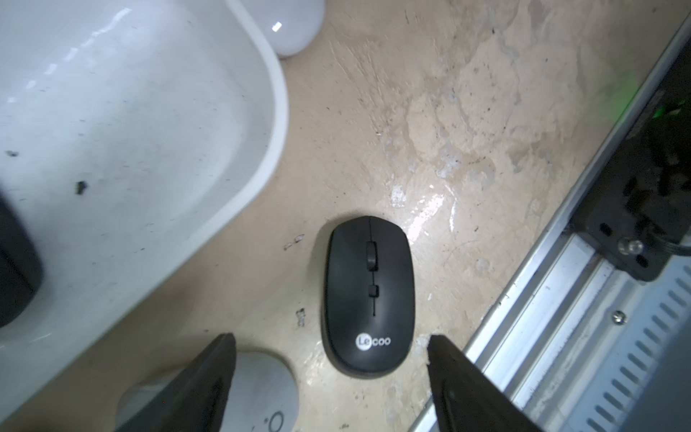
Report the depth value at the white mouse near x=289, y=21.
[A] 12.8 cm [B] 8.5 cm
[A] 12.8 cm
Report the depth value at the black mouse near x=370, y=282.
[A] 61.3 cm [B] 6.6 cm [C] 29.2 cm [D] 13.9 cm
[D] 13.9 cm
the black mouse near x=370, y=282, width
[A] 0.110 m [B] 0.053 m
[B] 0.053 m
